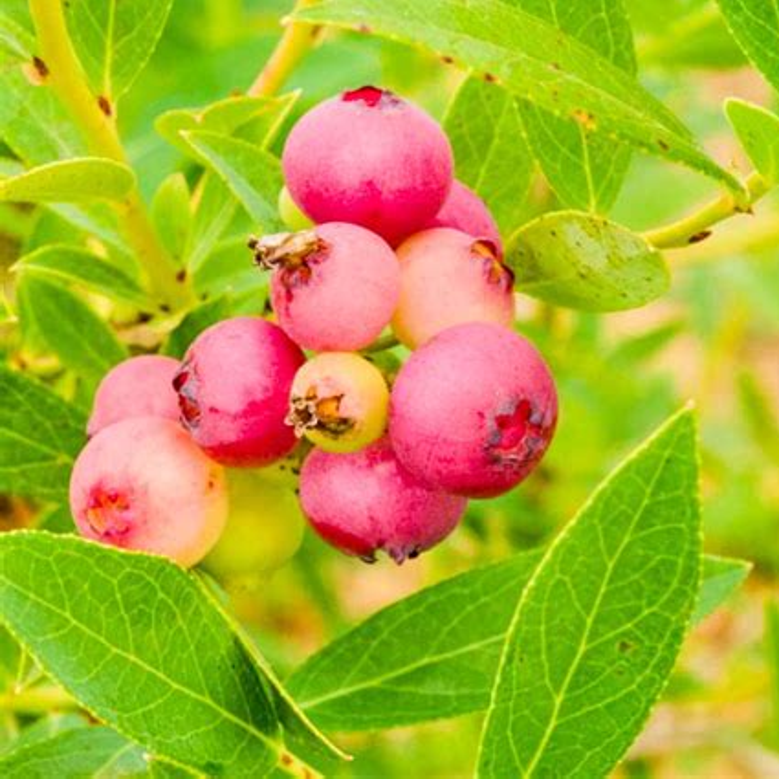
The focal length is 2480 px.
**Question:** Using depth, how far is the pink blueberry at <473, 411> from the leaf with spots at <521, 63>? Report lengths in metres. Tell me briefly.
**Answer:** Just about 0.029 meters.

**Question:** Using depth, how far is the pink berry cluster at <329, 369> from the large green leaf at <440, 647>? Report lengths in metres. Tell me briefly.
**Answer:** Just about 0.047 meters.

**Question:** Using depth, how far is the unripe green berry at <340, 402> from the spot at pixel <308, 191>? Report lengths in metres. Tell me briefly.
**Answer:** Just about 0.021 meters.

**Question:** Using depth, how far is the spot at pixel <171, 283> from the spot at pixel <686, 514>? Report lengths in metres. Tell me briefly.
**Answer:** Just about 0.067 meters.

**Question:** What's the camera depth reading for the pink blueberry at <473, 411>? Report lengths in metres. Tell me briefly.
**Answer:** Roughly 0.196 meters from the viewpoint.

**Question:** Are the camera and the leaf with spots at <521, 63> separated by more than 0.35 meters? (yes/no)
**Answer:** no

**Question:** So how far away from us is the large green leaf at <440, 647> in this picture? Report lengths in metres. Tell me briefly.
**Answer:** 0.238 meters from the camera.

**Question:** Less than 0.3 meters from the camera: is that where the pink berry cluster is? (yes/no)
**Answer:** yes

